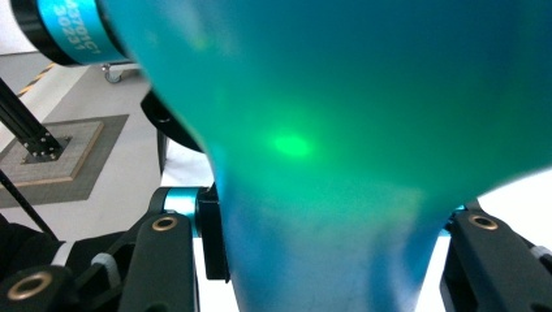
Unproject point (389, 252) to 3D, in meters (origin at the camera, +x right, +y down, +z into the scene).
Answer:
(0.026, 0.022, 0.063)

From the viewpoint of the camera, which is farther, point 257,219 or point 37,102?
point 37,102

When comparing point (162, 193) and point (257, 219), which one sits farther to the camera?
point (162, 193)

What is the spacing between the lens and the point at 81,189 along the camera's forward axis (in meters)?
1.502

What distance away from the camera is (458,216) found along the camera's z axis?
0.242 ft

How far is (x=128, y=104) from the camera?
2087 millimetres

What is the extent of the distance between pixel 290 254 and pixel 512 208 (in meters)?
0.317

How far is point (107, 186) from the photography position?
150.0 centimetres

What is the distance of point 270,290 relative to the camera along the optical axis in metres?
0.074

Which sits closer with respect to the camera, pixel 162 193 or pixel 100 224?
pixel 162 193

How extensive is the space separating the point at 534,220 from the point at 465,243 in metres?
0.289

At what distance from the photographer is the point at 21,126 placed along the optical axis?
1585 millimetres

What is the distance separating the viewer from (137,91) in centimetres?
221.3

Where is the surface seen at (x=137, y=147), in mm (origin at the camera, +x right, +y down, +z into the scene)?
(-841, -49, 1717)

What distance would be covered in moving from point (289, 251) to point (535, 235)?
12.15 inches

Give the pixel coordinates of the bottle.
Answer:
(363, 98)

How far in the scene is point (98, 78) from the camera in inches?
96.22

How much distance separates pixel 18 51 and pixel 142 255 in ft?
12.941
